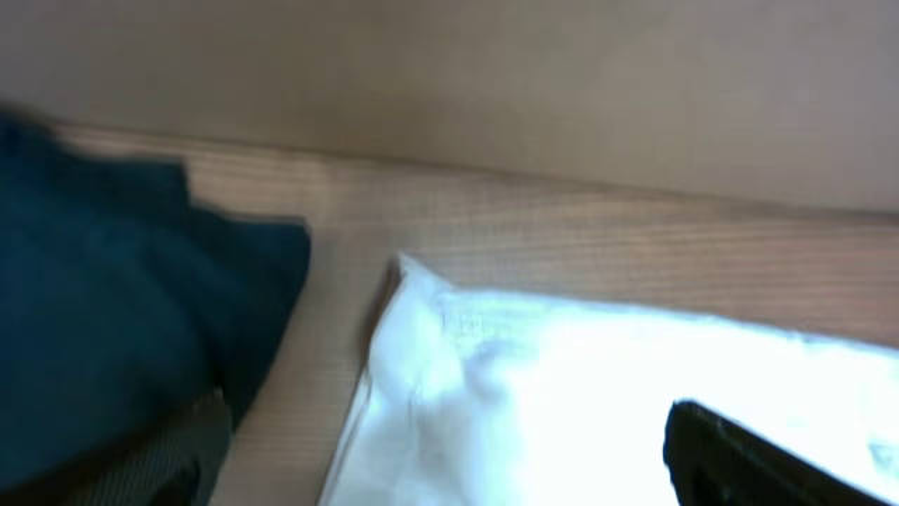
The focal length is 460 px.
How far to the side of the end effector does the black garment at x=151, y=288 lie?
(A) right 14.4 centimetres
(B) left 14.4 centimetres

(B) left 14.4 centimetres

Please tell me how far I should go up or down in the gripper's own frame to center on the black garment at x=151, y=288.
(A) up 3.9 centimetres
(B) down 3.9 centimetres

(B) down 3.9 centimetres

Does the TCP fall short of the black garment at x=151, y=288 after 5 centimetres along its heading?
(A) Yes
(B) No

(A) Yes

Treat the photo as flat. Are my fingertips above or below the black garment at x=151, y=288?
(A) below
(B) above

(A) below

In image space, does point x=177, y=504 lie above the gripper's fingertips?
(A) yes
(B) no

(B) no

